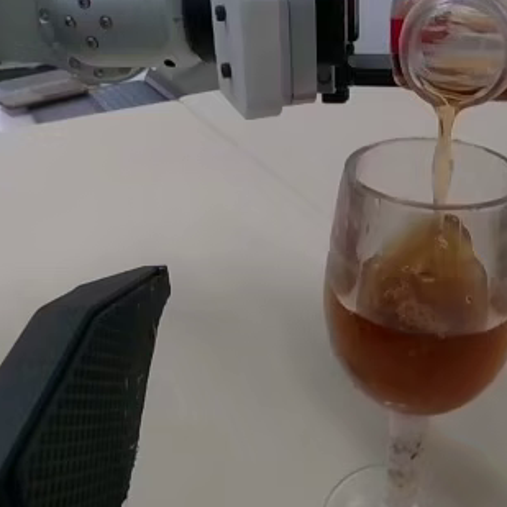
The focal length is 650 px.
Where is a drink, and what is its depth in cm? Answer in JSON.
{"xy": [427, 353], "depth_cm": 19.8}
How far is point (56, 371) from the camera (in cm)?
6.7
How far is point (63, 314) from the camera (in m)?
0.077
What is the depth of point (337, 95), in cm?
25.8
